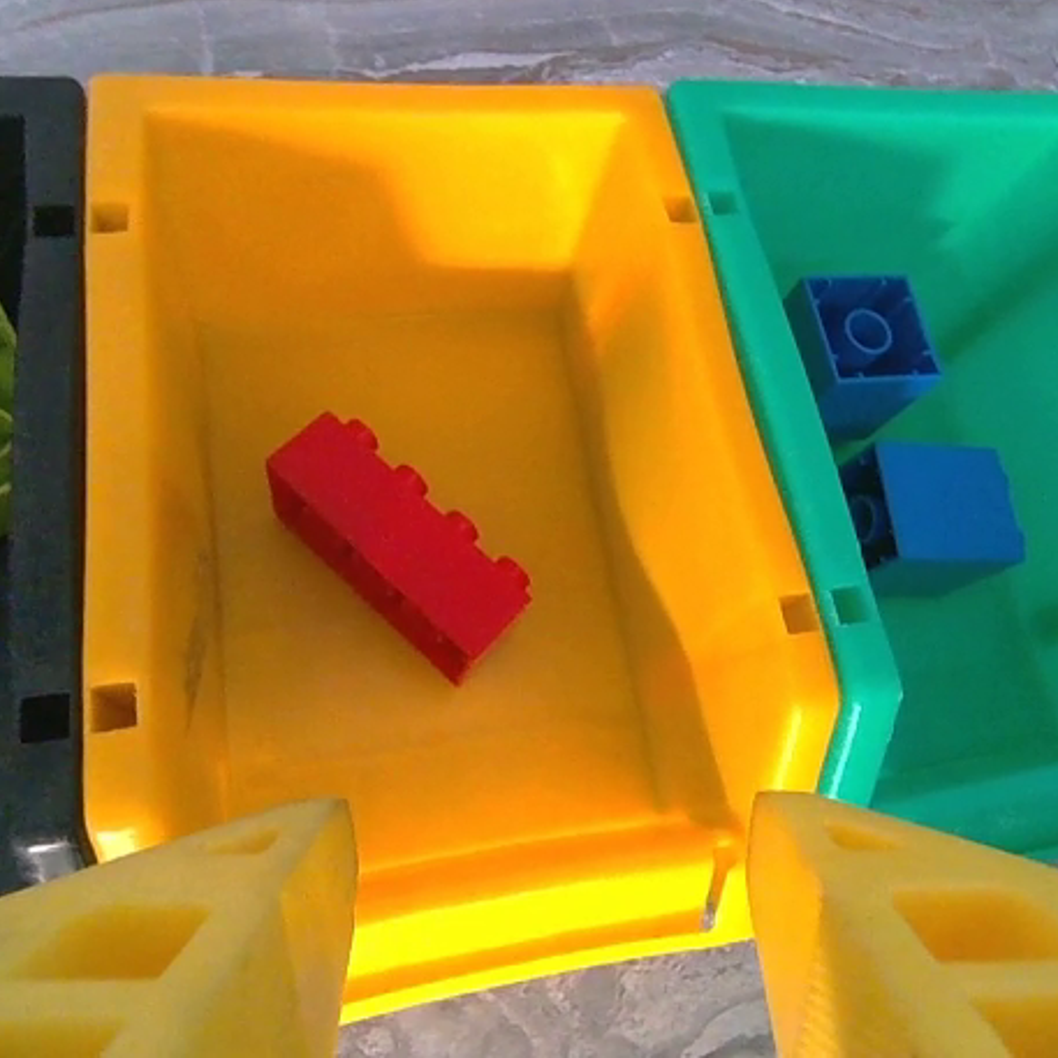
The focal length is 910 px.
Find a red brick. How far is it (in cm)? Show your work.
Pixel: (397, 542)
Endpoints: (289, 440), (498, 636)
Size in pixels = √((498 - 289)² + (636 - 440)²) = 287 px
True size ≈ 6.4 cm
Depth = focal length × true size / size in pixels = 910 × 6.4 / 287 = 20.3 cm
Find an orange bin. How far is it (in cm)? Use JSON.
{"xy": [153, 410], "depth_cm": 15.6}
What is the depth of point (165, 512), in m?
0.155
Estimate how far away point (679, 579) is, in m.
0.194
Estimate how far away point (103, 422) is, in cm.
15.1
